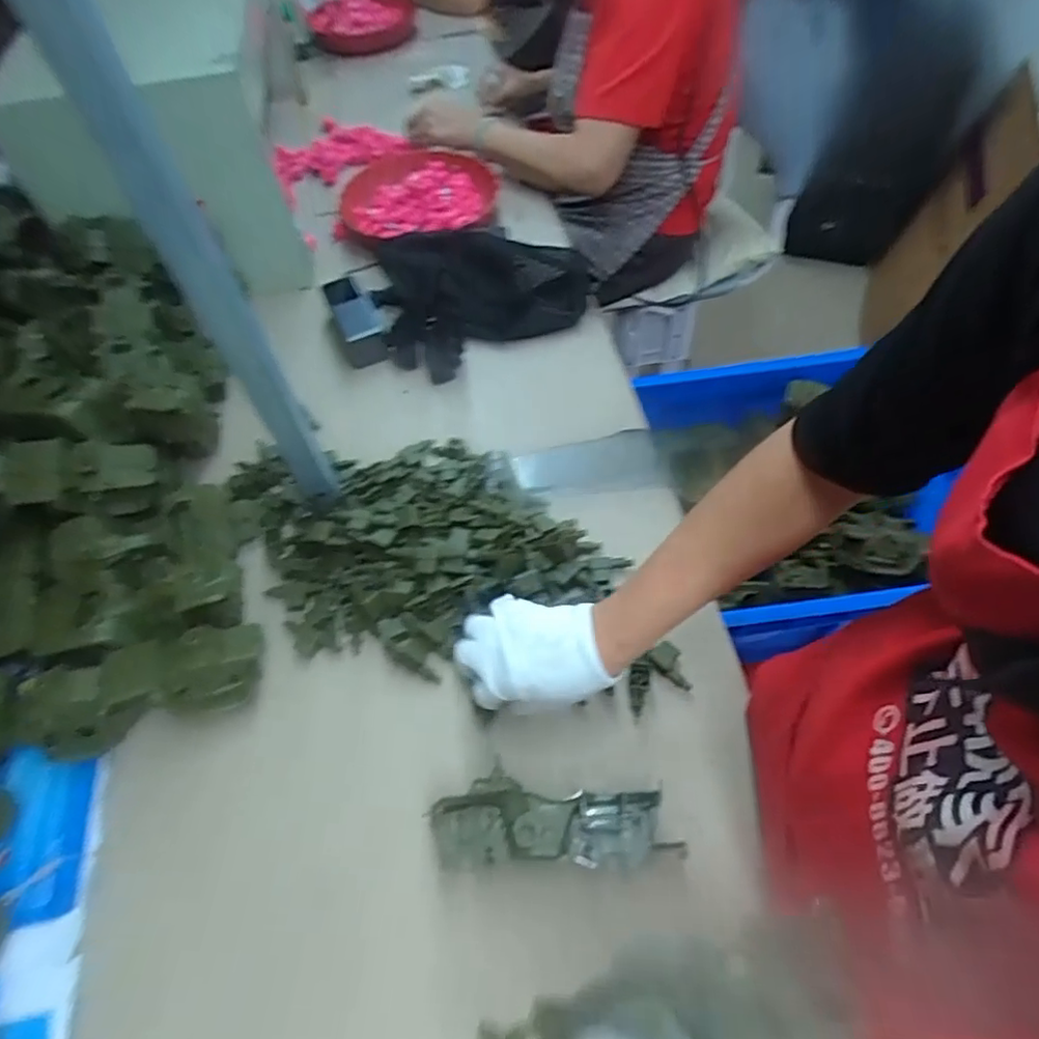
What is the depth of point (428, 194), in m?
1.01
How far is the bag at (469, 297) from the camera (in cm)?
85.7
